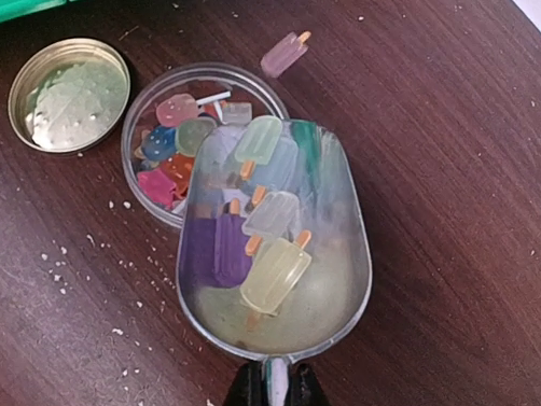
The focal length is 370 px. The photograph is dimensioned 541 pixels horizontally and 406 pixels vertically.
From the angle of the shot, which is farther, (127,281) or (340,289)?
(127,281)

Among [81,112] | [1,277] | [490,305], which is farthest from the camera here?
[490,305]

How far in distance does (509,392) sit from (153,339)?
0.943 feet

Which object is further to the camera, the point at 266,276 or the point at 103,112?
the point at 103,112

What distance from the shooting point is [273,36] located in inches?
10.24

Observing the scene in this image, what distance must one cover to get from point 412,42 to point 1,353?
1.311ft

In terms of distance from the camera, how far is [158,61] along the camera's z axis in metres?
0.234

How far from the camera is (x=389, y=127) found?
265 mm

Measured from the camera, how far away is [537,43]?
0.367 m

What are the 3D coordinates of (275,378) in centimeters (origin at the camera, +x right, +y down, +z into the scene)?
(0.1, 4.1, 7.9)

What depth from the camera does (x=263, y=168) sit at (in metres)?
0.133

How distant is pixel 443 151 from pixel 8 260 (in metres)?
0.323

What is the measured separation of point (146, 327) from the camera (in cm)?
19.4

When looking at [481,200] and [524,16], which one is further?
[524,16]

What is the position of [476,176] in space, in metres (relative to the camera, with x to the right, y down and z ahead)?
(0.175, -0.021, 0.277)

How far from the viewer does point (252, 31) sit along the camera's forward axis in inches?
10.12

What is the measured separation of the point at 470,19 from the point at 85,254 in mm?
431

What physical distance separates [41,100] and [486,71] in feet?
1.312

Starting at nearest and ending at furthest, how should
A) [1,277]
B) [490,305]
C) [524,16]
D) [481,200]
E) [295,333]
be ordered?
[295,333] → [1,277] → [490,305] → [481,200] → [524,16]

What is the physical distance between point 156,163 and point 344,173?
9.5cm

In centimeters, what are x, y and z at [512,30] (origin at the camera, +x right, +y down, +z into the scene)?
(30.7, -21.3, 35.5)

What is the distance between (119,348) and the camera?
18.8cm

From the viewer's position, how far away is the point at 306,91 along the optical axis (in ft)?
0.835
